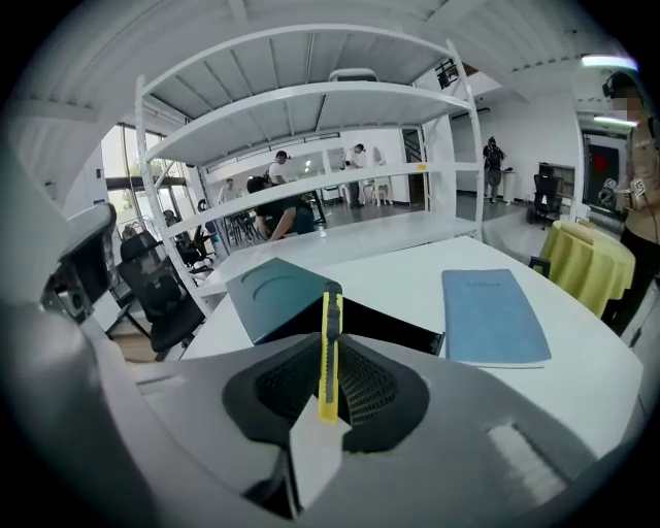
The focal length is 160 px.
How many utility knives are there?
Just one.

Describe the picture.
A gripper holds a yellow and black utility knife over a white table with a blue folder on it, in front of a white metal shelf in a bright workspace with people and office chairs in the background.

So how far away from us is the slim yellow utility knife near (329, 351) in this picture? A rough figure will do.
10 cm

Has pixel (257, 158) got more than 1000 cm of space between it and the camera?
No

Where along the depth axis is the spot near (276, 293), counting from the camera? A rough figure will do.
26 cm

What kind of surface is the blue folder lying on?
It's lying on a smooth white tabletop.

